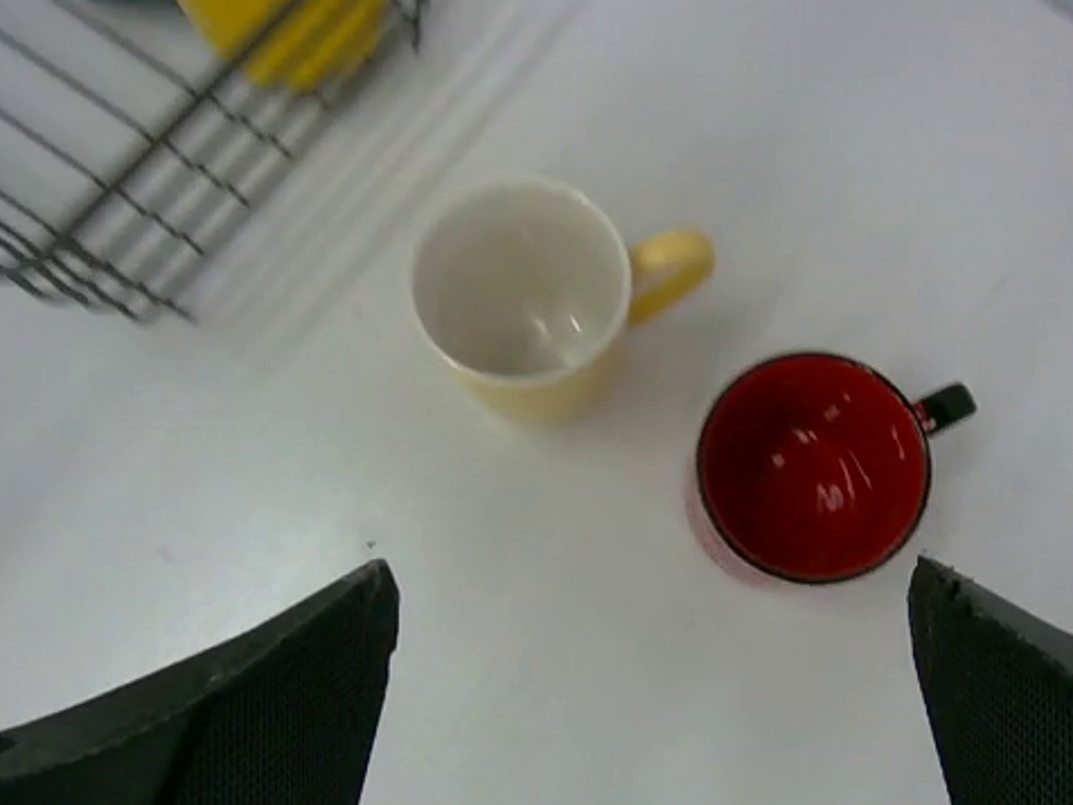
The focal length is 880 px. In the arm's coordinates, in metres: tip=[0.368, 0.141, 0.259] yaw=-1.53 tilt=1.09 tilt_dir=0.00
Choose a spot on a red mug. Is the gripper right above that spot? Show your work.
Red mug: at (814, 467)
Where the gripper would land: (612, 632)
Error right in the image ≈ 0.087 m
Error up in the image ≈ 0.069 m
Image right, in the arm's axes = (cos(yaw), sin(yaw)) = (cos(-1.53), sin(-1.53)) = (0.041, -0.999)
Image up, in the arm's axes = (-sin(yaw), cos(yaw)) = (0.999, 0.041)
Move = error right × image right + error up × image up = 0.087 × (0.041, -0.999) + 0.069 × (0.999, 0.041) = (0.072, -0.084) m
Target = tip + move = (0.368, 0.141) + (0.072, -0.084) = (0.440, 0.057) m
Distance to move = √(0.072² + (-0.084)²) = 0.111 m
Lined up (within 0.02 m)? 0.111 ≥ 0.02, so no
